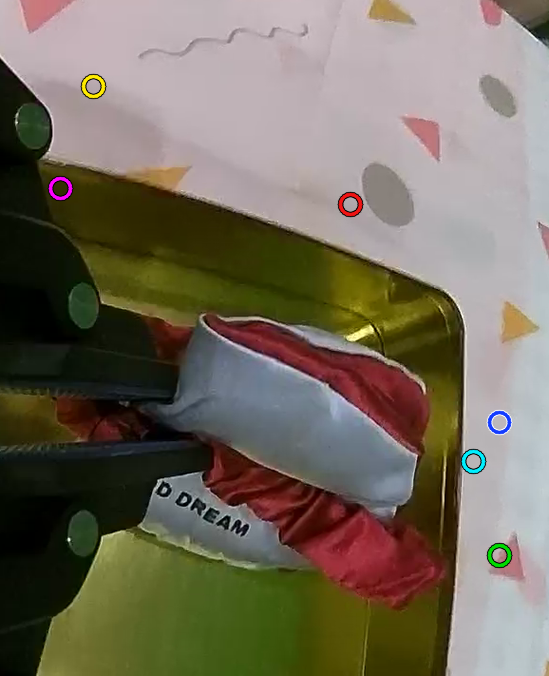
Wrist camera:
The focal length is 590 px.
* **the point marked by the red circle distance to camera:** 25 centimeters
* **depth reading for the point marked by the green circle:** 25 centimeters
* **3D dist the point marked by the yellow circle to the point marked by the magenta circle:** 7 centimeters
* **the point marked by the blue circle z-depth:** 27 centimeters
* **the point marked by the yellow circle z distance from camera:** 20 centimeters
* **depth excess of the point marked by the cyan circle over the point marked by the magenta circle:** 10 centimeters
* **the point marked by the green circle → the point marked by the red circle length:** 18 centimeters
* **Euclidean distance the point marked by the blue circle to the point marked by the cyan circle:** 3 centimeters
